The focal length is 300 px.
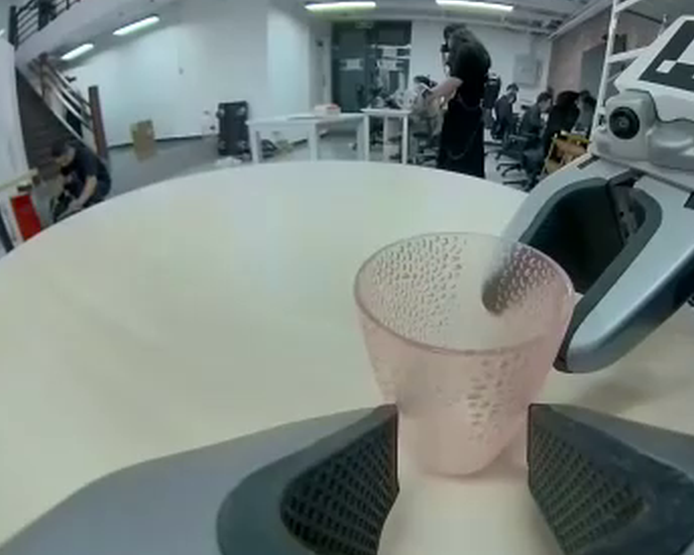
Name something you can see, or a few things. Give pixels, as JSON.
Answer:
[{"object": "cup", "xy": [463, 342]}]

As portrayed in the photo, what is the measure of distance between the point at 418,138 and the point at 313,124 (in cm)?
269.8

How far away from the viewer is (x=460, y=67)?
1886mm

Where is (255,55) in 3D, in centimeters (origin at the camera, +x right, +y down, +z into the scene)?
(-190.2, -385.3, 501.6)

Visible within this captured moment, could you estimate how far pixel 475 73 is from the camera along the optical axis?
188.0 cm

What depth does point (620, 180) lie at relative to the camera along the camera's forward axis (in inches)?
4.13

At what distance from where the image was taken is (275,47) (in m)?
5.10

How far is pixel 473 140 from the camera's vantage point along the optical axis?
2265mm

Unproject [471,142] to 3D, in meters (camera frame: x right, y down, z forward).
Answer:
(0.974, -1.152, 2.271)

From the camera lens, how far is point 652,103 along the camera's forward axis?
79 mm

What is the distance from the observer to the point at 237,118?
5.69 metres

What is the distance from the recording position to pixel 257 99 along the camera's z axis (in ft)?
17.92
